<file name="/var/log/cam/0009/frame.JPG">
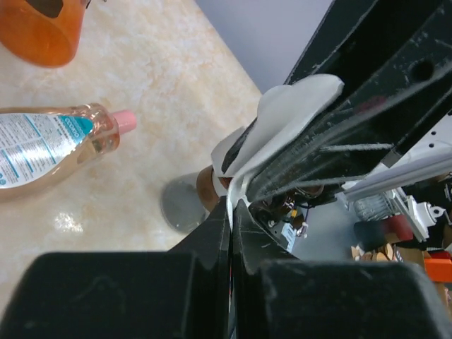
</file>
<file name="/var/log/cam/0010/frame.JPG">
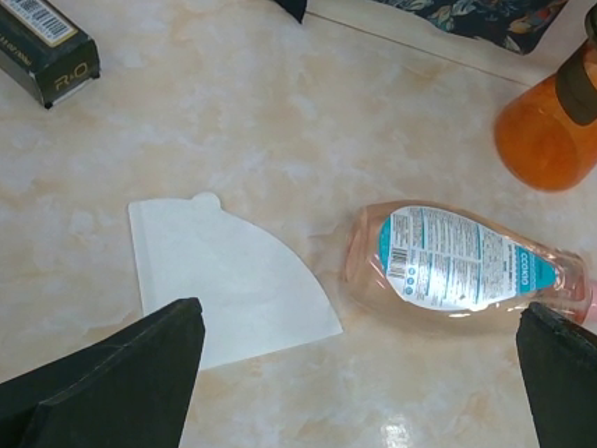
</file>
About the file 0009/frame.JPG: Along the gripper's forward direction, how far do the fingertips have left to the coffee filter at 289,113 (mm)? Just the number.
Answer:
15
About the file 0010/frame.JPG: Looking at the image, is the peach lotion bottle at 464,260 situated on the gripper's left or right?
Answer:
right
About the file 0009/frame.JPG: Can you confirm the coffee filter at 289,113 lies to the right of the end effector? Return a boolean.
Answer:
True
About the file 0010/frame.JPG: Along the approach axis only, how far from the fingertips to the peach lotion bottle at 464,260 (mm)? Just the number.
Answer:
136
